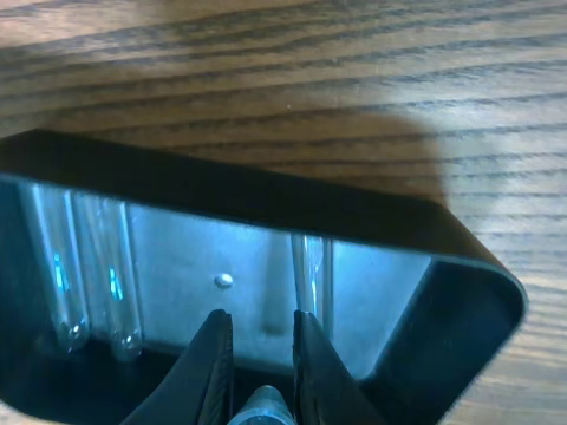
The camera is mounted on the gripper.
estimated depth of pixel (119, 296):
18 centimetres
pixel (78, 187) depth:
9 centimetres
depth at pixel (164, 347):
19 centimetres
pixel (521, 103) distance to camera:
12 centimetres
true distance pixel (119, 296) to pixel (78, 187):
10 centimetres
more distant of pixel (243, 54) / pixel (24, 248):
Pixel (24, 248)
